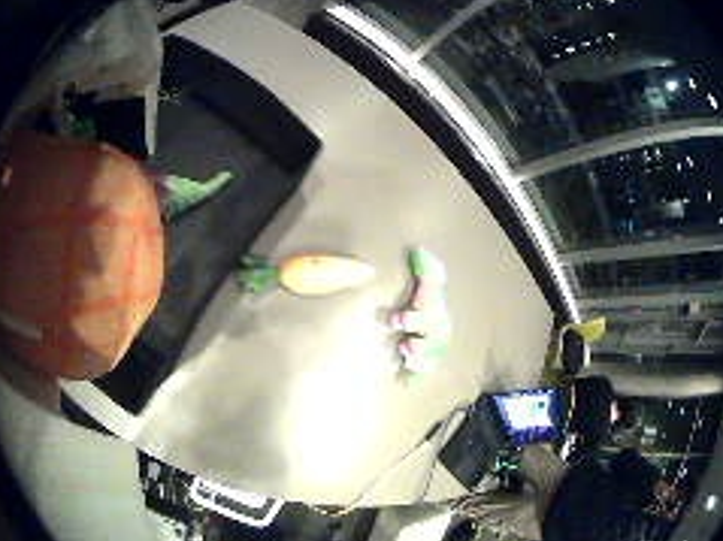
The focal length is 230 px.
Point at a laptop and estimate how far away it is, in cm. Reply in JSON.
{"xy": [518, 415], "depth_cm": 61.9}
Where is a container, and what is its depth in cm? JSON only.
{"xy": [216, 152], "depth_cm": 29.4}
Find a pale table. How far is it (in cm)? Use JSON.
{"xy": [367, 394], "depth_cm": 44.2}
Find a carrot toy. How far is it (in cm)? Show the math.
Position in the image: (322, 276)
Opposite edges: (305, 255), (305, 294)
Apparent span = 294 - 255 = 39 px
Physical span ~ 6.2 cm
Distance from the camera = focal length * physical span / apparent span = 230 * 6.2 / 39 = 36.6 cm
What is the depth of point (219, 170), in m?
0.30
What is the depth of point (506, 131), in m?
1.69
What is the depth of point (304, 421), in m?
0.37
